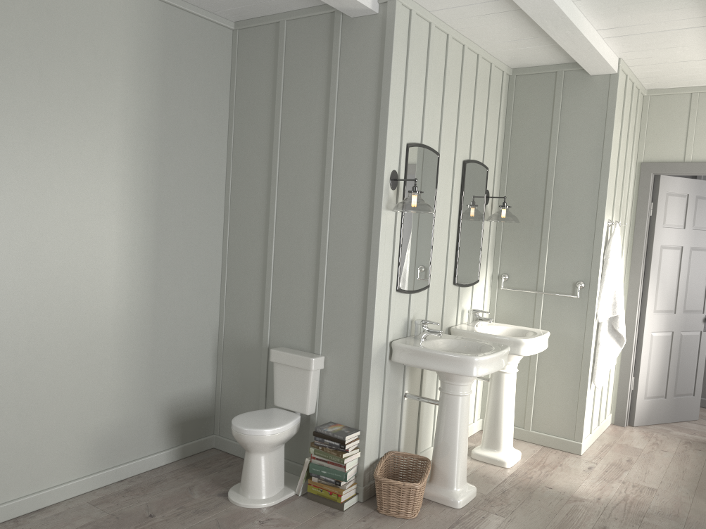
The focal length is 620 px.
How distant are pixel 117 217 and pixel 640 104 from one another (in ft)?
13.7

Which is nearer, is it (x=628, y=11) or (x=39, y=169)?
(x=39, y=169)

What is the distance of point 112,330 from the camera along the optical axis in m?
3.36

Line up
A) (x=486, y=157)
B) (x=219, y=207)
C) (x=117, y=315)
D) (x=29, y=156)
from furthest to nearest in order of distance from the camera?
(x=486, y=157) > (x=219, y=207) > (x=117, y=315) > (x=29, y=156)

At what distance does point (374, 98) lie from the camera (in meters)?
3.40

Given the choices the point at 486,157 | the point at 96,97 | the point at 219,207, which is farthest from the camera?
the point at 486,157

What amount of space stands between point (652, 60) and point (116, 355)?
157 inches

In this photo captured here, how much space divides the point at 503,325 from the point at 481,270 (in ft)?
1.43

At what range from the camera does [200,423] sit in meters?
3.99

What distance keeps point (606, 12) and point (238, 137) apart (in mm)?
2214

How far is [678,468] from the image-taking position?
4455 millimetres

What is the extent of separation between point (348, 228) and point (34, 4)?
1.90 m

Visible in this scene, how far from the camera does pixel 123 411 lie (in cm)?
346

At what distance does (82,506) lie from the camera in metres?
3.13

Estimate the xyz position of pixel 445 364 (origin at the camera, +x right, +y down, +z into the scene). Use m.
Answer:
(0.49, 0.54, 3.37)

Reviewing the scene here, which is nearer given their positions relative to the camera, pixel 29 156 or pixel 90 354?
pixel 29 156

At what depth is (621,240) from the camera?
5.09m

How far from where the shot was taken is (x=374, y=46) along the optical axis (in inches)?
134

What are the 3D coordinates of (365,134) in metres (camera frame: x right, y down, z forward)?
(0.07, -0.71, 3.43)

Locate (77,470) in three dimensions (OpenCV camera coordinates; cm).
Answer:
(-148, 111, 324)

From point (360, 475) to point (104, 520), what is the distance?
1369 millimetres

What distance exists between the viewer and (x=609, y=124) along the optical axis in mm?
4430

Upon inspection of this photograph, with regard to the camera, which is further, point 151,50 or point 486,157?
point 486,157
